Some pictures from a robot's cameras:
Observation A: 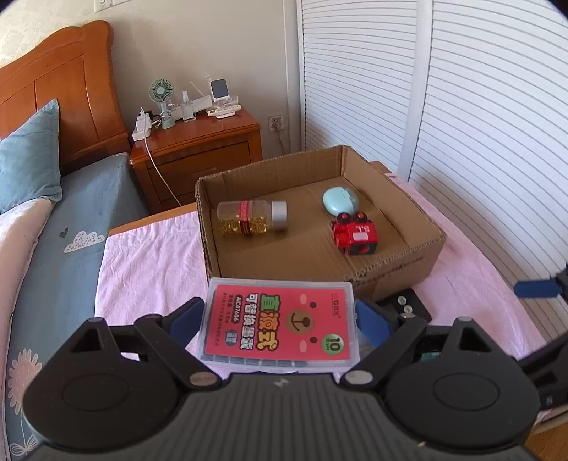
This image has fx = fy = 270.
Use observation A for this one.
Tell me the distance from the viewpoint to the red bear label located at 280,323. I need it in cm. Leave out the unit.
13.3

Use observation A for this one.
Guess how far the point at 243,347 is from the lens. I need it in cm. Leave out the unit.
12.5

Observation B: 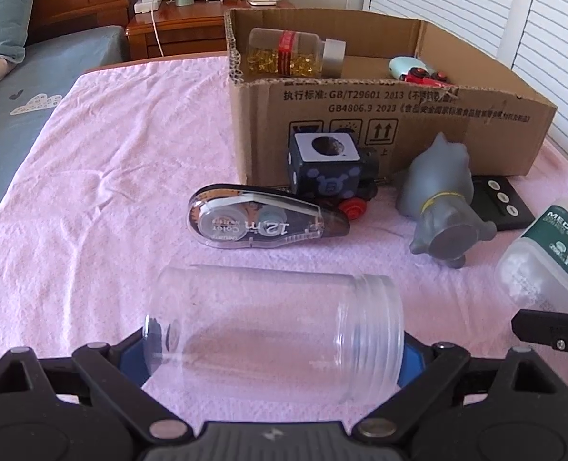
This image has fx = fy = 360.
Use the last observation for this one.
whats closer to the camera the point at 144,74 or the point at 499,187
point at 499,187

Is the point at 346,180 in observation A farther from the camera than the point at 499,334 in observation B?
Yes.

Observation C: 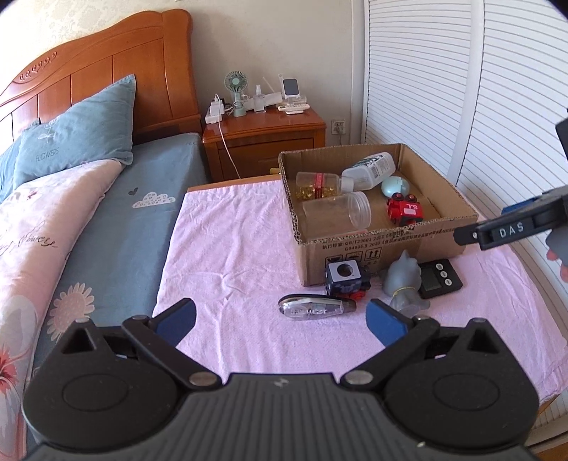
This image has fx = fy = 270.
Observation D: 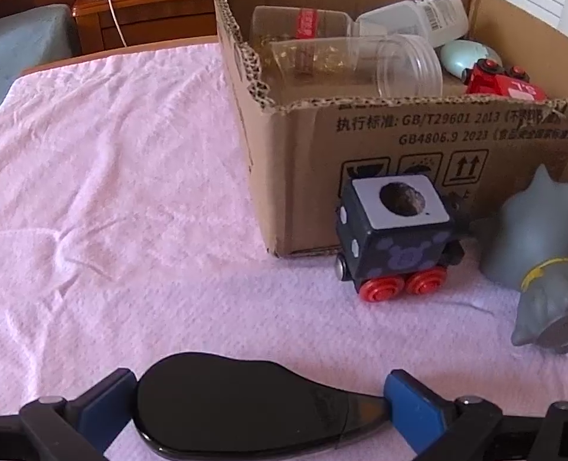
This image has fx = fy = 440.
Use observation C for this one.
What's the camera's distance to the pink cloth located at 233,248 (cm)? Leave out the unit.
38.2

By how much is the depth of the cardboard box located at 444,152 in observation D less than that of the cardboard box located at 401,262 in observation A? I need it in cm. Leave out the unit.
7.1

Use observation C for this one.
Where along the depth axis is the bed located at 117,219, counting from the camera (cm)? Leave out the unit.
60.2

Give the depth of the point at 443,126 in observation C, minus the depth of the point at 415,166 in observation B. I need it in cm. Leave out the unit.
48.8

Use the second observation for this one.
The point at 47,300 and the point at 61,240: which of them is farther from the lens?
point at 61,240

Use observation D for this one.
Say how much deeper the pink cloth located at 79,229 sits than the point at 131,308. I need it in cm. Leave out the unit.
3.1

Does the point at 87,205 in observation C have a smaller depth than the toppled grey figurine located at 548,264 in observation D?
No.

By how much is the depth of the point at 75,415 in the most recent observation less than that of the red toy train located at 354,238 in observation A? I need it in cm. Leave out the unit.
20.7

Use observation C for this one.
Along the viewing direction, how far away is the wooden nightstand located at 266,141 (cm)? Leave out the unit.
94.8

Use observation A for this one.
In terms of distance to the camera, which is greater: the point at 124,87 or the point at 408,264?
point at 124,87

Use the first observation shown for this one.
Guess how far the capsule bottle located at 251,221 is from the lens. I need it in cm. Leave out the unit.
33.2

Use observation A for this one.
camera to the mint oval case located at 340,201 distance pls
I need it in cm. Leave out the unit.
36.3

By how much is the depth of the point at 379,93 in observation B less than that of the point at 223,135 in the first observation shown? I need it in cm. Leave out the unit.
65.4

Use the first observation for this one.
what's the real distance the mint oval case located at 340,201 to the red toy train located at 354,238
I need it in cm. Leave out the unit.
8.1

